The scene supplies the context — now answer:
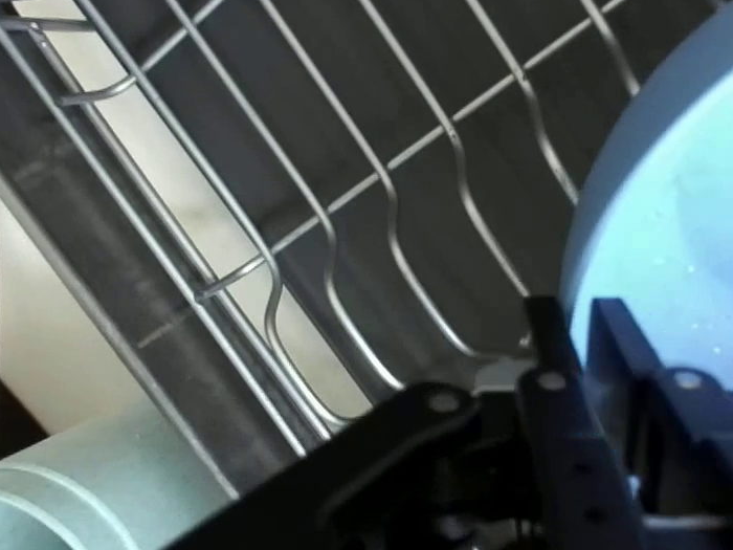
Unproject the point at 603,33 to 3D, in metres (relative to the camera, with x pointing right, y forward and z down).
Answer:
(0.076, 0.240, -0.078)

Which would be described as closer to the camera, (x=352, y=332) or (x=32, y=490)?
(x=32, y=490)

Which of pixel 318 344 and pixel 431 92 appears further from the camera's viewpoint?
pixel 318 344

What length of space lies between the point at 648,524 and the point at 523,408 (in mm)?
29

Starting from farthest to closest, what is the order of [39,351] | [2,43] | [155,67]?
[39,351] > [155,67] > [2,43]

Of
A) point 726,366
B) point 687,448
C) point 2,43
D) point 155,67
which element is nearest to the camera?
point 687,448

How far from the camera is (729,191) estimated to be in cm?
18.3

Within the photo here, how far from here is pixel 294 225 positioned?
0.308 metres

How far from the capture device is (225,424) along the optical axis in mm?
284

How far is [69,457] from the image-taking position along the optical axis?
29.3 cm

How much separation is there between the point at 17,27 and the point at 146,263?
98 mm

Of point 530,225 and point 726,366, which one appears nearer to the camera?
point 726,366

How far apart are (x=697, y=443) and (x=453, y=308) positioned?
19.0 centimetres

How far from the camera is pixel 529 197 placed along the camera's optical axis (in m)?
0.269

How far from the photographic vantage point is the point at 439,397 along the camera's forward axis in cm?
12.1

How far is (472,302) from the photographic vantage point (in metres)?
0.290

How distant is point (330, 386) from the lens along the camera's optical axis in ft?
1.058

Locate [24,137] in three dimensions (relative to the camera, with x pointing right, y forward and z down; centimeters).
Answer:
(-11.5, 27.2, -4.7)

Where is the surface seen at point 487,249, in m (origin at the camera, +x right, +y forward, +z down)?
(0.045, 0.281, -0.009)

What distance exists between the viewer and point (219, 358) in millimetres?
300

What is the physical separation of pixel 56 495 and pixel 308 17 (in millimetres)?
188

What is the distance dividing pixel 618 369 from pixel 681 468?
35mm

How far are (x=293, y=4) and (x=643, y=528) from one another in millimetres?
237
